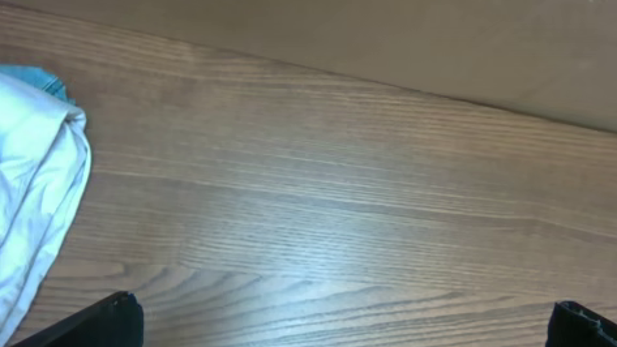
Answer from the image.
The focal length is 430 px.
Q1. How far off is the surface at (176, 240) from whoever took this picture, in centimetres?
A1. roughly 44.6 centimetres

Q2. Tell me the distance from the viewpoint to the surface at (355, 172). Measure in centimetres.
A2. roughly 50.8 centimetres

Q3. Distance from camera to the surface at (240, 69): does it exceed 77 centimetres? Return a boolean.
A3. false

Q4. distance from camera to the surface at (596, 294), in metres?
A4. roughly 0.537 metres

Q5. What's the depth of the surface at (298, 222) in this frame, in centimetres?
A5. roughly 47.8 centimetres

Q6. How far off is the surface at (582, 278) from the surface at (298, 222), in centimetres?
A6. roughly 39.5 centimetres

